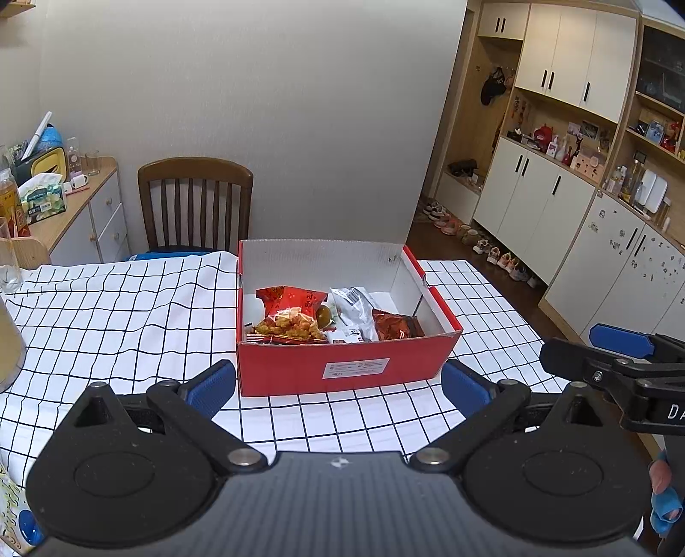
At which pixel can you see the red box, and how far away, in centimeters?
(343,368), 37.4 centimeters

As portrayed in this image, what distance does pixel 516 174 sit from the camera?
209.4 cm

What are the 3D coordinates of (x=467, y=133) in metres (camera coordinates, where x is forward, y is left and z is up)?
(2.760, -1.290, 1.526)

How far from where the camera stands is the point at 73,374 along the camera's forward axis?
1.065 feet

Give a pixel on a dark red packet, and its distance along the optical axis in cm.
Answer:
[394, 327], 44.5 cm

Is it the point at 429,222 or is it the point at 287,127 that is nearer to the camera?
the point at 287,127

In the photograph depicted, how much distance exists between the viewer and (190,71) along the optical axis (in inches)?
31.95

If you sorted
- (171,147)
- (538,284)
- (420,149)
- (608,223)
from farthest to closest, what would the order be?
(538,284), (608,223), (420,149), (171,147)

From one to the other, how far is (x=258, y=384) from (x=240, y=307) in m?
0.094

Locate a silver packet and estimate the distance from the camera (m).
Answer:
(353, 306), 0.508 m

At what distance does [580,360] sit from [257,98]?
1.152m

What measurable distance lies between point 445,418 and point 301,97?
3.547 ft

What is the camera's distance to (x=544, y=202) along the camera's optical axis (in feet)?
6.206

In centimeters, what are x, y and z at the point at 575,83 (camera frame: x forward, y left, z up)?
(138.2, -160.1, 136.9)

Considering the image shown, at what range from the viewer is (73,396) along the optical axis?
30.0 cm

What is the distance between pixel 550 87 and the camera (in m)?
1.594

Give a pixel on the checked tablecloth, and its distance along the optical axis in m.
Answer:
[129,325], 0.421 m

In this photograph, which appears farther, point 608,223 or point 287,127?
point 608,223

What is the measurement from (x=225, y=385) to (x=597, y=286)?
2.203 meters

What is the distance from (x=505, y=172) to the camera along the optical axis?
220.0 centimetres

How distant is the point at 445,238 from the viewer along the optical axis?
104.06 inches
